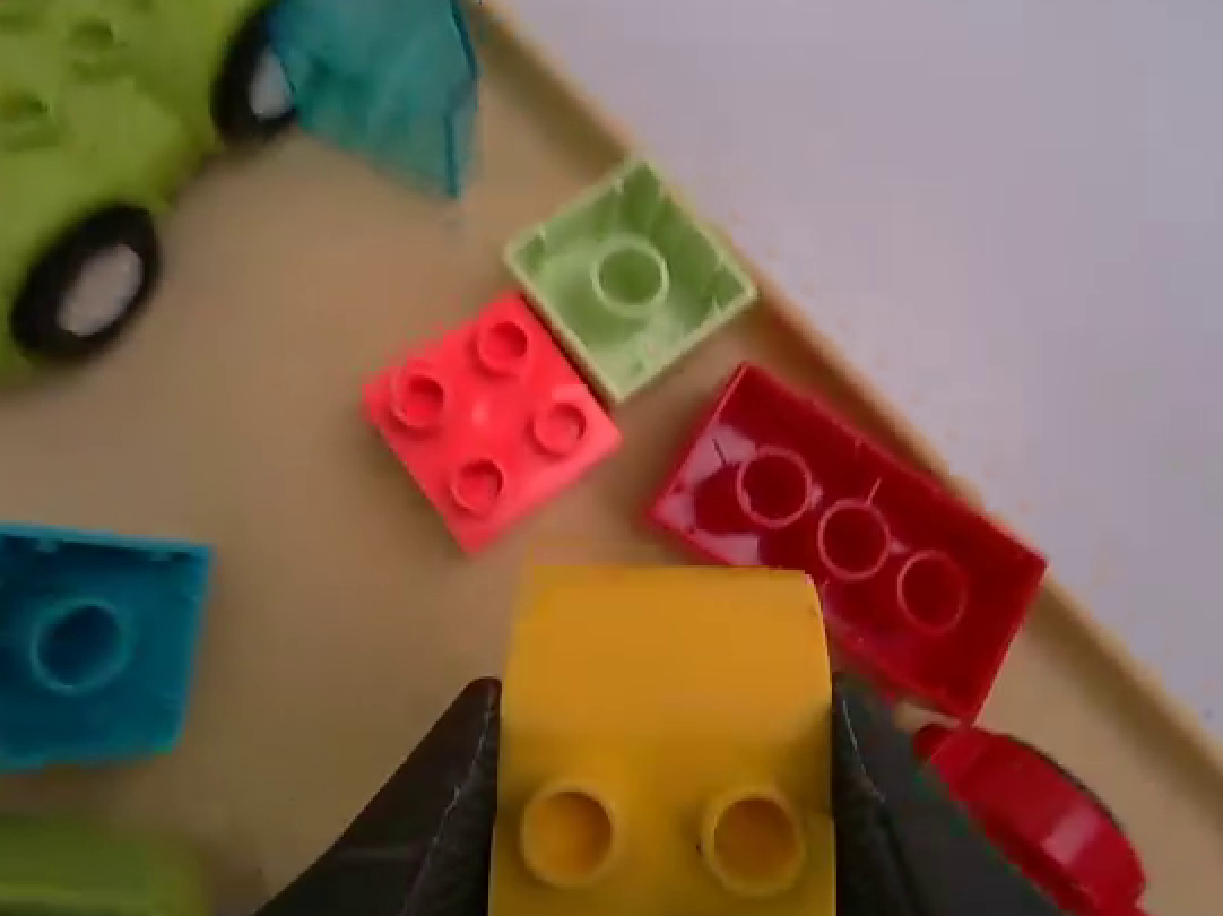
**Question:** Would a left-to-right scan of this photo reach the green toy car before the longer red block at pixel <846, 528>? Answer in JSON.
**Answer:** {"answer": "yes"}

**Question:** With fake shallow focus locked on the nearest part of the scene, which of the small light-green block at pixel <631, 279> or the yellow block at pixel <665, 697> would look softer? Answer in JSON.
**Answer:** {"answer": "the small light-green block"}

**Question:** To check whether a tray fits between them, you run a ruler from the pinkish-red four-stud block at pixel <491, 419> toward the green toy car. Which way in the picture does it point, left or right? Answer in JSON.
**Answer:** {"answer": "left"}

**Question:** Between the pinkish-red four-stud block at pixel <491, 419> and the longer red block at pixel <846, 528>, which has the larger pixel column number, counting from the image's left edge: the longer red block at pixel <846, 528> or the pinkish-red four-stud block at pixel <491, 419>? Answer in JSON.
**Answer:** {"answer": "the longer red block"}

**Question:** If the pinkish-red four-stud block at pixel <491, 419> and the yellow block at pixel <665, 697> were towed in a line straight toward the camera, would the yellow block at pixel <665, 697> be in front? Answer in JSON.
**Answer:** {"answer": "yes"}

